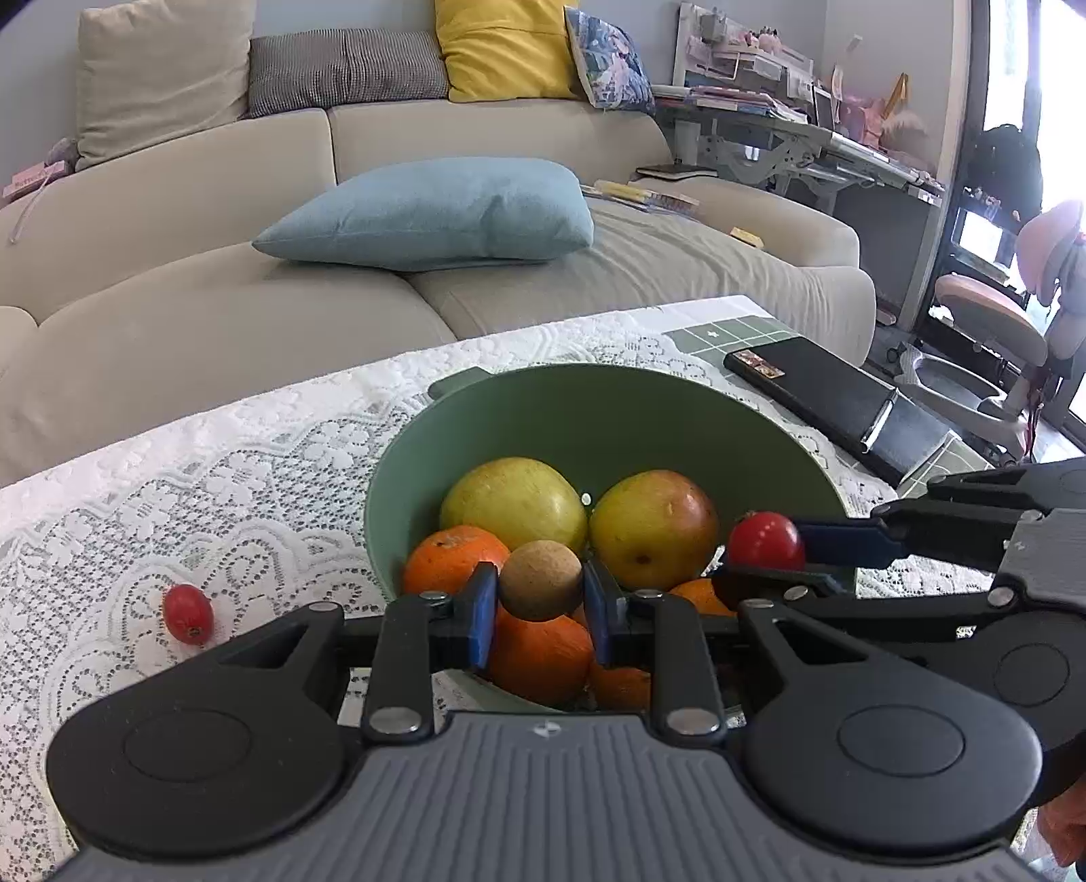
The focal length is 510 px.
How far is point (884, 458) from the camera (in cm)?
33.5
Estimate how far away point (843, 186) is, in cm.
151.2
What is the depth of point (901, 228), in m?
1.62
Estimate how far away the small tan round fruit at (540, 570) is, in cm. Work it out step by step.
Actual size ≈ 2.5 cm
Endpoints: (540, 540), (540, 621)
Apparent size = 621 - 540 = 81 px
Distance = focal length * actual size / apparent size = 510 * 2.5 / 81 = 15.7 cm
